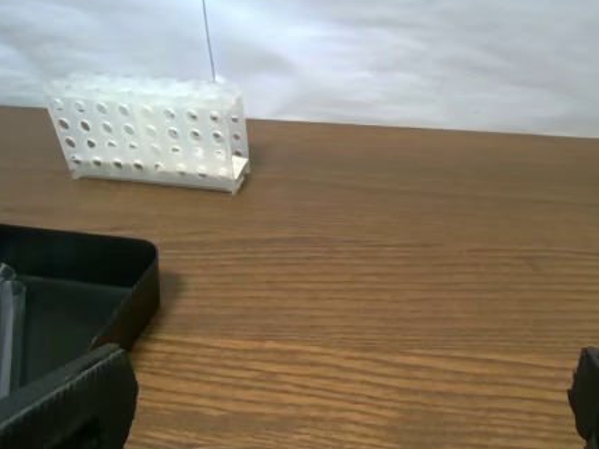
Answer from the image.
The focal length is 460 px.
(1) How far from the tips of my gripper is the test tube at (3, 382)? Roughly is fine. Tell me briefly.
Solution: The test tube at (3, 382) is located 11 inches from the end effector's fingertips.
